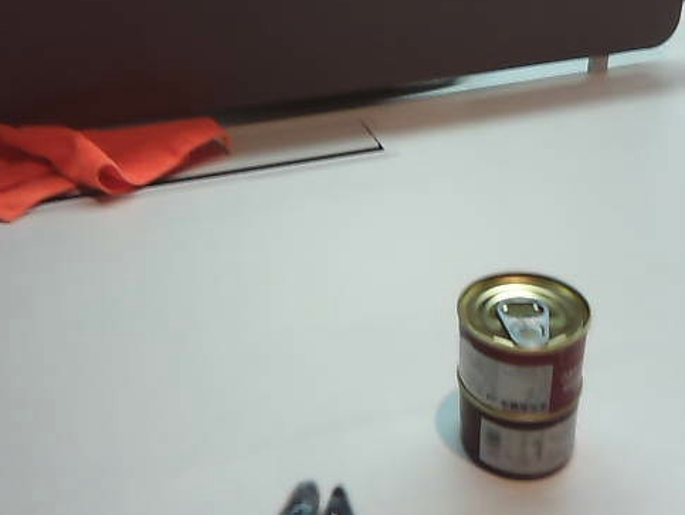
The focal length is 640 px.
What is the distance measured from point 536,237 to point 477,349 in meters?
0.225

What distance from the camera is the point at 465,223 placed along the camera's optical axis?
0.484 metres

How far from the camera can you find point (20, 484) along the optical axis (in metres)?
0.310

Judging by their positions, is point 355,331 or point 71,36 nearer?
point 355,331

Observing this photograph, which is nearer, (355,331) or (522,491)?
(522,491)

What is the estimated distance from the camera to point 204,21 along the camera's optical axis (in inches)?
25.59

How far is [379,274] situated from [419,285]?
3.1cm

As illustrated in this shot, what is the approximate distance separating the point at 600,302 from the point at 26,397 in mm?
331

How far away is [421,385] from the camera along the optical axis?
1.109 feet

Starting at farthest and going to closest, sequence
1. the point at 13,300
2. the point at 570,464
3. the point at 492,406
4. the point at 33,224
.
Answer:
the point at 33,224
the point at 13,300
the point at 570,464
the point at 492,406

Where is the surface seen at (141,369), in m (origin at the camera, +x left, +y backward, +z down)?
(0.113, -0.373, 0.063)

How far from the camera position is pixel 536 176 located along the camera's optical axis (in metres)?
0.546

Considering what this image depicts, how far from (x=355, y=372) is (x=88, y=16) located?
1.539ft

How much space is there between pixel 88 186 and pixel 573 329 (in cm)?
48.7

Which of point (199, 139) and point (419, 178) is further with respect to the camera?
point (199, 139)

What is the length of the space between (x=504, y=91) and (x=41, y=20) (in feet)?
1.609

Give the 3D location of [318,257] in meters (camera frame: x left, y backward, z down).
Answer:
(0.017, -0.462, 0.000)

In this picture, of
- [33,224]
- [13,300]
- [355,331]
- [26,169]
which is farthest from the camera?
[26,169]

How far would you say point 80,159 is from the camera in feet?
1.911

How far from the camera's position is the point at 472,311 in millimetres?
268

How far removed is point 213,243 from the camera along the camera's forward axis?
1.618ft

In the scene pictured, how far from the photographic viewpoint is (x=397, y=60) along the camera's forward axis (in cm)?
71.2

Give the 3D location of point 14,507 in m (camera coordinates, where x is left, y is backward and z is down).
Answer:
(0.145, -0.299, 0.111)
